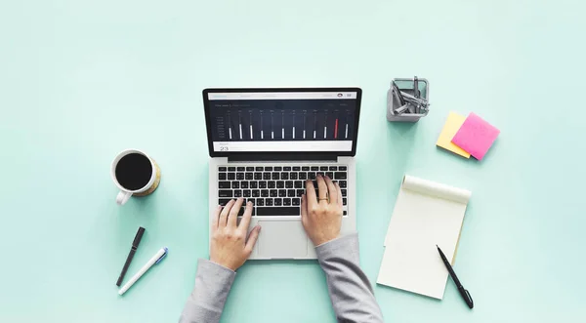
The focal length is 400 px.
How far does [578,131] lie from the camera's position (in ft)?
3.37

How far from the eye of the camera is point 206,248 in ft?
3.25

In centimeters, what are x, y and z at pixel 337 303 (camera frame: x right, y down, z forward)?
(10, 34, 93)

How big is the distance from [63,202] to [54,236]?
0.09m

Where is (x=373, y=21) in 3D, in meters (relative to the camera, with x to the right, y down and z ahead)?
(0.21, -0.37, 1.04)

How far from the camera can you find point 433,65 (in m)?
1.03

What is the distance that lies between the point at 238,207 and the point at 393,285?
425mm

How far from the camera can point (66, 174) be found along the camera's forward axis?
1.02 meters

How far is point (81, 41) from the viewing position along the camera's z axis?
1.04 meters

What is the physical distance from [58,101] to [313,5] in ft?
2.35

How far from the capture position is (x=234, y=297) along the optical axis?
3.21ft

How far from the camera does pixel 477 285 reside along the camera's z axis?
0.98m

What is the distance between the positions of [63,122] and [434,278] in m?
1.02

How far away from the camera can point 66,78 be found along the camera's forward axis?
3.39ft

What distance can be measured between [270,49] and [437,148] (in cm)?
50

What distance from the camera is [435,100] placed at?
103 centimetres

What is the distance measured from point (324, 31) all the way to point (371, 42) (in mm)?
126

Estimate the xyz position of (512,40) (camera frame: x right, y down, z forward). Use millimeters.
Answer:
(575, -317, 1036)
